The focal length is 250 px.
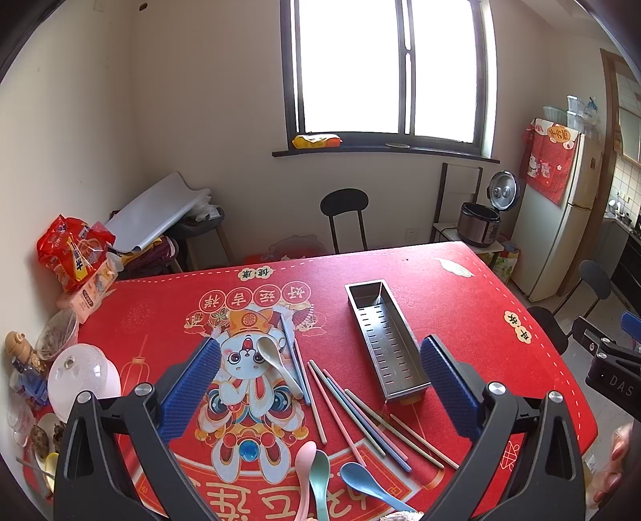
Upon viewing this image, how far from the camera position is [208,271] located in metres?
0.70

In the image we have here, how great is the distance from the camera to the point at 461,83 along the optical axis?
1.13 metres

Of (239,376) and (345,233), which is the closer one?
(239,376)

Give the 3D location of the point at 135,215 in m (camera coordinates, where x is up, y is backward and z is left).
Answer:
(0.224, -0.848, 0.802)

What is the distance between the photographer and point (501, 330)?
1.505 feet

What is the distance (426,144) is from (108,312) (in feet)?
6.07

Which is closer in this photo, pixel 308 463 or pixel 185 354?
pixel 308 463

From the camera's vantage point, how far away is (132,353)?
440 millimetres

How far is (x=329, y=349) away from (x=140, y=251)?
74.9 cm

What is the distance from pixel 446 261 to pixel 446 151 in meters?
1.00

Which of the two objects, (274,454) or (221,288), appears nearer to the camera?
(274,454)

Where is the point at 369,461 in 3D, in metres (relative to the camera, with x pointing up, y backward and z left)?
(-0.298, -0.286, -0.079)

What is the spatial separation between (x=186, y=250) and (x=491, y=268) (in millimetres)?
1911

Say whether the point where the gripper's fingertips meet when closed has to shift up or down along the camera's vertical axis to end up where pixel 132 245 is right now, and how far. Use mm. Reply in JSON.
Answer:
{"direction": "up", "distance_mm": 116}

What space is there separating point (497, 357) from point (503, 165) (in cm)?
170.8

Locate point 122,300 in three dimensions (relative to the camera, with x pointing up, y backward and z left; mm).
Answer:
(-105, -584, 608)

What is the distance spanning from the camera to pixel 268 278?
2.165ft

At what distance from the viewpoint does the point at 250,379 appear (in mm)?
418

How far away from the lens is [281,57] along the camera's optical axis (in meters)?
0.90

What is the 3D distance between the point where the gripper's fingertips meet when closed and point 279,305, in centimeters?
45.9

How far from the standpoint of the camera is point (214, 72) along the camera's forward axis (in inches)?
34.42

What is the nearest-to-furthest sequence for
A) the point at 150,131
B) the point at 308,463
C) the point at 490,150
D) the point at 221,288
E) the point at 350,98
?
the point at 308,463 → the point at 221,288 → the point at 150,131 → the point at 350,98 → the point at 490,150

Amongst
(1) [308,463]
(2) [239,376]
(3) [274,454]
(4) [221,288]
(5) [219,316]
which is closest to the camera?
(1) [308,463]

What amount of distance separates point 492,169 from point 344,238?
48.74 inches

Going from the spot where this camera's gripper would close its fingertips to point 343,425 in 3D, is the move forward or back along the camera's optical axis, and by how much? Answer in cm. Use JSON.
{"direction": "forward", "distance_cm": 21.1}

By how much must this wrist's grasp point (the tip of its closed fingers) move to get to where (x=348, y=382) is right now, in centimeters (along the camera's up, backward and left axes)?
(-17.4, -27.9, -5.4)

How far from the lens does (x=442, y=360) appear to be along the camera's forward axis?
0.295 feet
